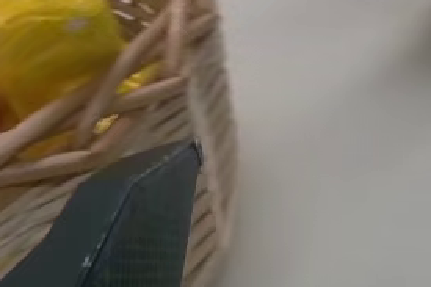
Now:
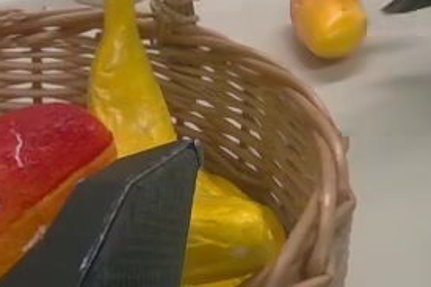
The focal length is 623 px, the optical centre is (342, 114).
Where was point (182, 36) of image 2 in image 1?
out of view
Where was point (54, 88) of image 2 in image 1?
out of view
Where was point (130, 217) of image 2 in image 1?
on the gripper
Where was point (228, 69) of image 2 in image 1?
out of view
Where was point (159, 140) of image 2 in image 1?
out of view
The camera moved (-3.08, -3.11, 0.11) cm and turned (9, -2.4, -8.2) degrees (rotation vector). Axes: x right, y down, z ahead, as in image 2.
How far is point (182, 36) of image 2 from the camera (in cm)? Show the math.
Same point in image 1: out of view, so can't triangulate
Depth by eye ≈ 26.6 cm
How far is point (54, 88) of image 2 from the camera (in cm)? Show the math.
Same point in image 1: out of view, so can't triangulate
Depth by eye ≈ 26.7 cm
